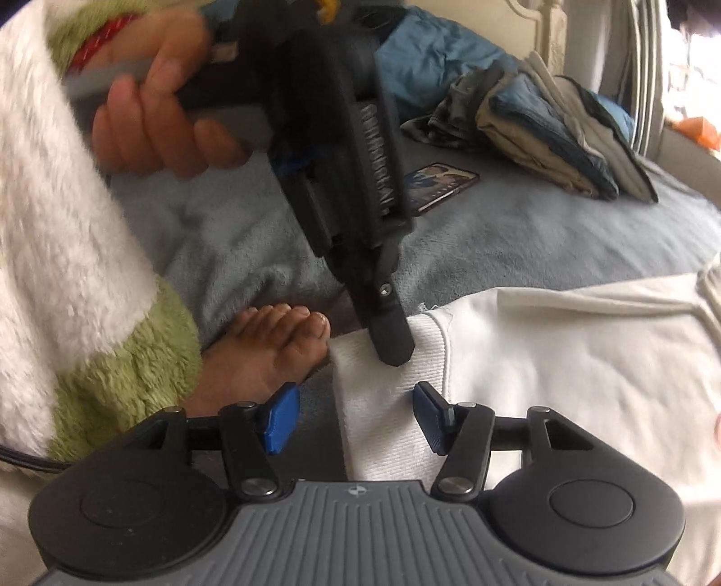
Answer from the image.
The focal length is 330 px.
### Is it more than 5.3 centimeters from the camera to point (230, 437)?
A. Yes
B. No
A

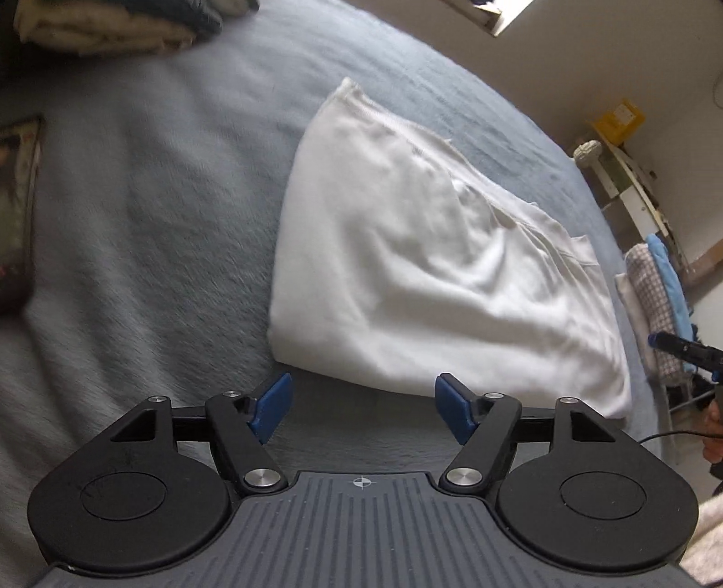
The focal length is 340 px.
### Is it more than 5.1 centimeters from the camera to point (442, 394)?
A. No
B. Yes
B

